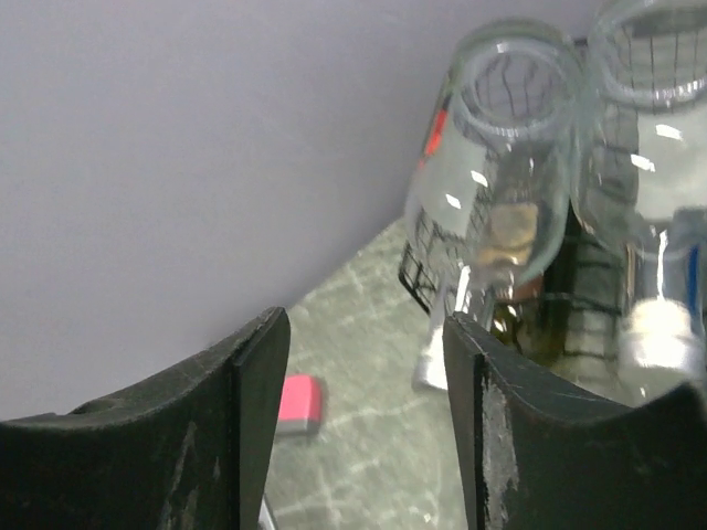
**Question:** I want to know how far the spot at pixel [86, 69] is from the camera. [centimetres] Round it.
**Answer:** Close to 34 centimetres.

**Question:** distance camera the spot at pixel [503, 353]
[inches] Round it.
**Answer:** Estimated at 4 inches.

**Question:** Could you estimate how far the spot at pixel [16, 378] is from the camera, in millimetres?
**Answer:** That's 458 millimetres.

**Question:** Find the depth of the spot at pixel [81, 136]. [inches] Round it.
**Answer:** I'd say 14 inches.

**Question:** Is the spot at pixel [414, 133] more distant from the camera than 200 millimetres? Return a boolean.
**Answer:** true

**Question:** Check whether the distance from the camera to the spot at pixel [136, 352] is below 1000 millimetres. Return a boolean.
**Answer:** true

